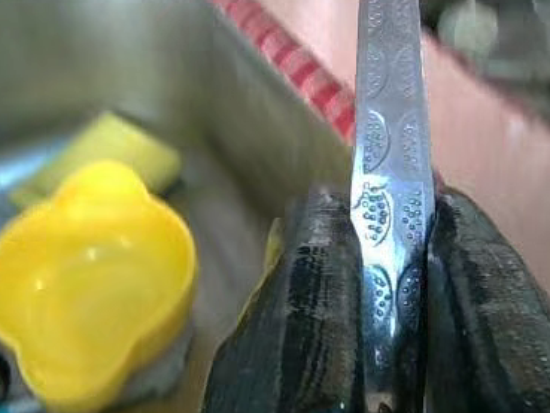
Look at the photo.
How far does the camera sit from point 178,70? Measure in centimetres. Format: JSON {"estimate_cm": 40.5}
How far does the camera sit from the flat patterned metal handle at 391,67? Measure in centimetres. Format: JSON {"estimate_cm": 10.0}
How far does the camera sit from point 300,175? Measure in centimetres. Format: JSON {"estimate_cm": 32.2}
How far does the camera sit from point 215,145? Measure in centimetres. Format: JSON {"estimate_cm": 41.9}
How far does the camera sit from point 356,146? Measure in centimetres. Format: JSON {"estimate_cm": 9.5}
